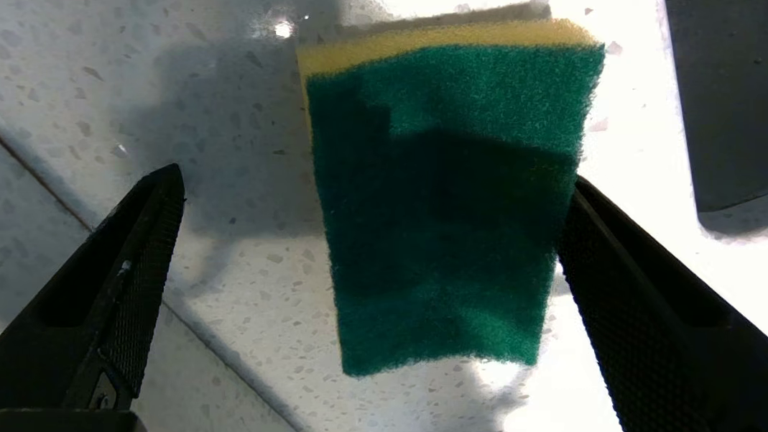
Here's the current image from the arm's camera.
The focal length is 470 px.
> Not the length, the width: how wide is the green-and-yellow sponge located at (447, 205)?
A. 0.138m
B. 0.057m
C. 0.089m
B
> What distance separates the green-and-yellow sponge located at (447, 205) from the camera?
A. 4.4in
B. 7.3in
A
